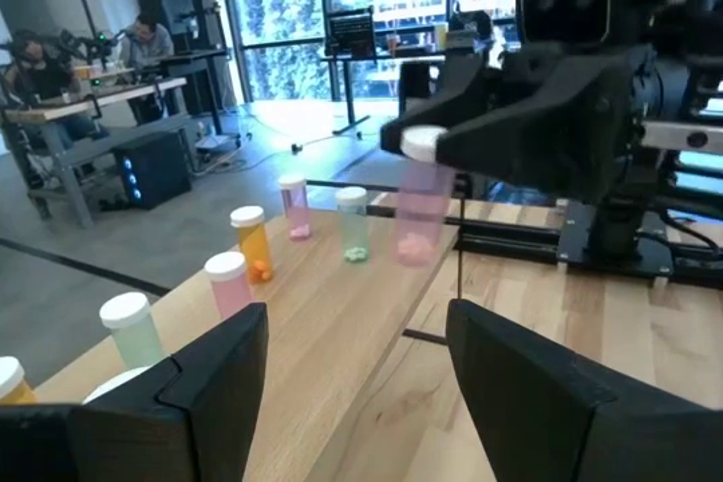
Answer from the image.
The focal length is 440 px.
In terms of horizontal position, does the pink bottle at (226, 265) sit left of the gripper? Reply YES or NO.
YES

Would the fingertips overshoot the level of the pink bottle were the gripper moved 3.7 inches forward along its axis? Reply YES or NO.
NO

